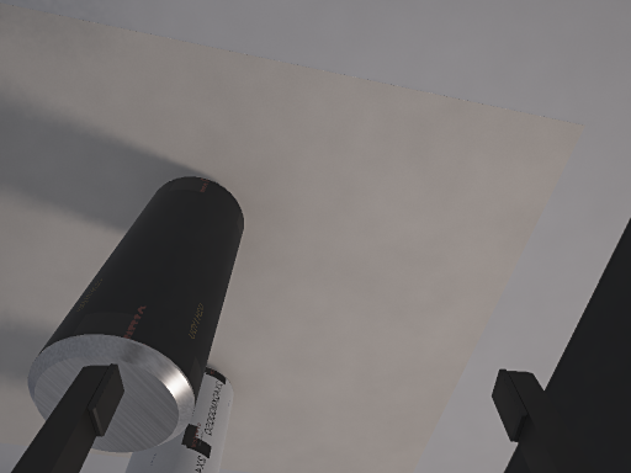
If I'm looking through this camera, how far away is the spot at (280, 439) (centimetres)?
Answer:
36.1 centimetres
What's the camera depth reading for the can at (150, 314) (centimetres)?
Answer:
15.1 centimetres
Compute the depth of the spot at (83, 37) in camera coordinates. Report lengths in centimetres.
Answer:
21.6 centimetres
